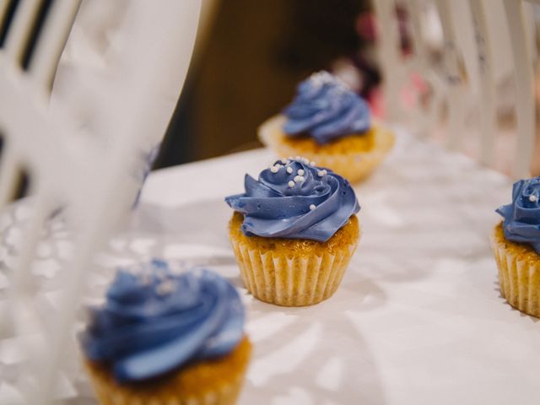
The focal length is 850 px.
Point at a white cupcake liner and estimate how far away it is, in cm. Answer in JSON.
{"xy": [290, 274], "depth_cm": 39.4}
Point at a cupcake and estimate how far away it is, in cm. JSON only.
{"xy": [294, 232], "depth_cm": 39.3}
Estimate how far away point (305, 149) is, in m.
0.507
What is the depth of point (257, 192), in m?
0.404
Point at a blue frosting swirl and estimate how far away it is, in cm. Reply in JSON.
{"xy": [163, 321], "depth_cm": 31.2}
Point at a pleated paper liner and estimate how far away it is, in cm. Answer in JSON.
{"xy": [332, 161], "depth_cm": 49.6}
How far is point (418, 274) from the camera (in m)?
0.423
